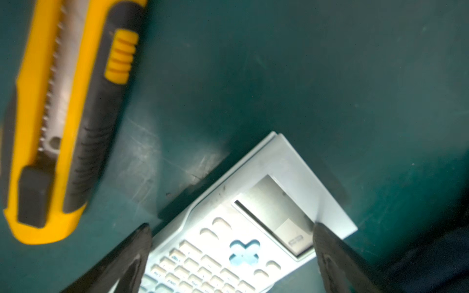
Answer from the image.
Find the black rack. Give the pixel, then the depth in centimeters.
I can't see the black rack here.

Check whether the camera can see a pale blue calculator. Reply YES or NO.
YES

